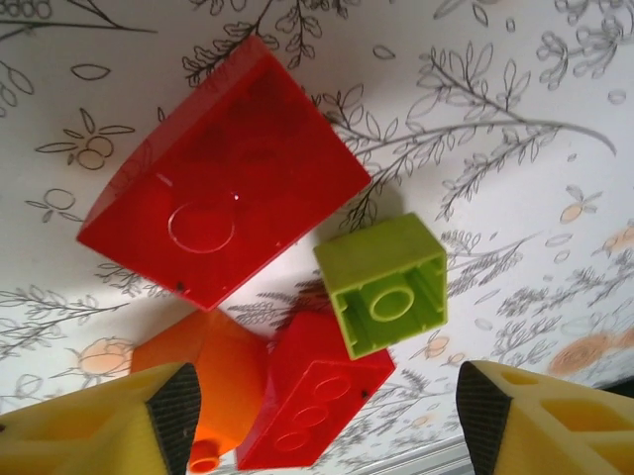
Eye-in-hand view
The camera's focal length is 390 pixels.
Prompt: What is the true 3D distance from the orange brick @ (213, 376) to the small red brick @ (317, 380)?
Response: 31 millimeters

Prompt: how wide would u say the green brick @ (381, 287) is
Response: 32 millimeters

